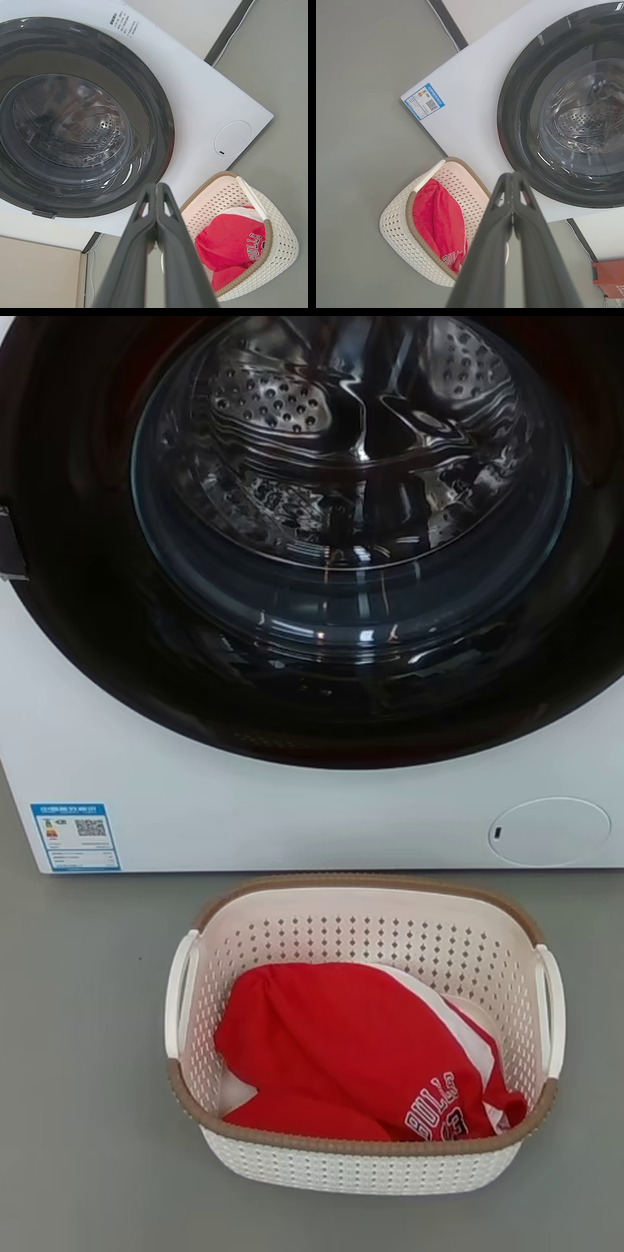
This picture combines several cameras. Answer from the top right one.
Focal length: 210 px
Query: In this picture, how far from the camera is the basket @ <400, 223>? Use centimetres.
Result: 44.1 cm
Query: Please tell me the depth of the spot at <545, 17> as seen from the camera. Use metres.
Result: 0.396 m
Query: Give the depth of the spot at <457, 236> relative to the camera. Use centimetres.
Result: 56.0 cm
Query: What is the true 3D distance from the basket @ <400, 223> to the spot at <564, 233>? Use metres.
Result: 1.336 m
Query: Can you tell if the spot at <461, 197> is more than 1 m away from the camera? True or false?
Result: False
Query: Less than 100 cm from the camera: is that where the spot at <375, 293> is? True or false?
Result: True
